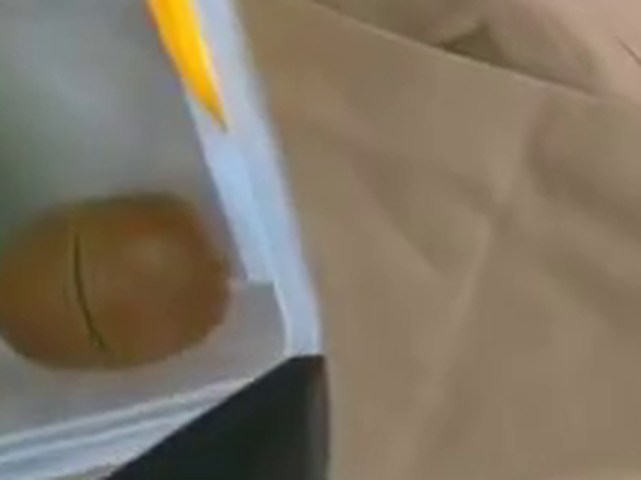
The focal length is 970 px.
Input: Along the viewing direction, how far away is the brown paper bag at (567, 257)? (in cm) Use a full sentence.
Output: Along the camera's viewing axis, the brown paper bag at (567, 257) is 28.5 cm out.
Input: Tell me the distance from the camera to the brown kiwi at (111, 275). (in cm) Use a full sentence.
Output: The brown kiwi at (111, 275) lies at roughly 26.5 cm from the camera.
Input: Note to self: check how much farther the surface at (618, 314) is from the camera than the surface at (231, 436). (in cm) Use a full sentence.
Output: The additional distance from the camera to the surface at (618, 314), beyond the surface at (231, 436), is 20.0 cm.
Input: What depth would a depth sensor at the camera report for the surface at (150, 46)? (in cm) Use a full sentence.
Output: Judging by eye, the surface at (150, 46) is 30.0 cm from the camera.
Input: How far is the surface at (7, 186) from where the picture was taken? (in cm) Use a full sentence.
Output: Relative to the camera, the surface at (7, 186) sits at a depth of 31.7 cm.
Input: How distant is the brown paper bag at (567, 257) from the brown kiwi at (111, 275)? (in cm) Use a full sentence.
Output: Taking depth into account, the brown kiwi at (111, 275) and the brown paper bag at (567, 257) are 13.0 cm apart.
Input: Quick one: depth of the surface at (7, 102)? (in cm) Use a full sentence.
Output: Measured from the camera, the surface at (7, 102) is 31.3 cm away.
